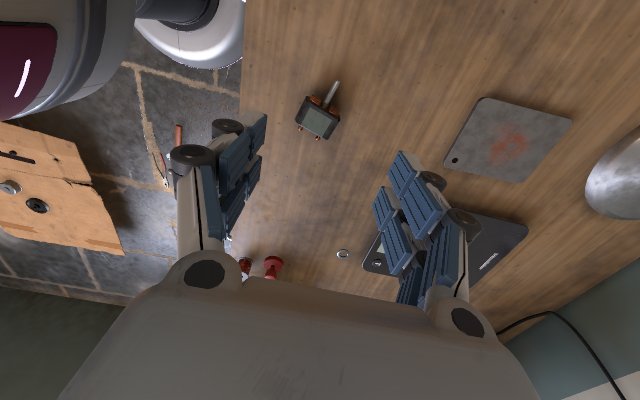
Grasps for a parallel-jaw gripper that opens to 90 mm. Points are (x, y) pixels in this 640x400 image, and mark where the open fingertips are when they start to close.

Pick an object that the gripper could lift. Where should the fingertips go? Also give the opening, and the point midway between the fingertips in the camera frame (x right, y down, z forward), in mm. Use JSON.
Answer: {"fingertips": [[298, 88], [348, 119]], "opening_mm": 67, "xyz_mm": [5, -111, 273]}

